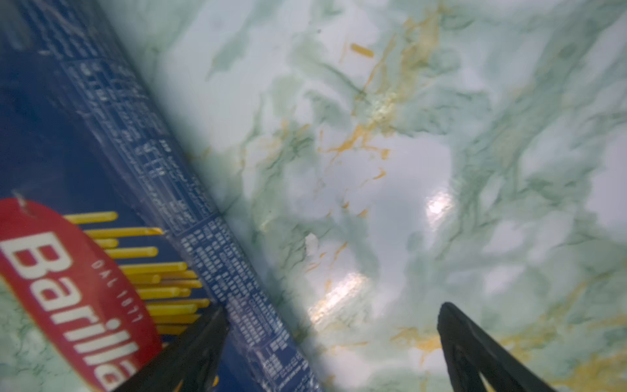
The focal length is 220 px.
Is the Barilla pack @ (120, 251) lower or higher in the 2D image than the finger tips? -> higher
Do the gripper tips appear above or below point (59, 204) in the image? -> below
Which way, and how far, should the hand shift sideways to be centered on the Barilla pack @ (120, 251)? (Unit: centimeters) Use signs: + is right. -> -6.9
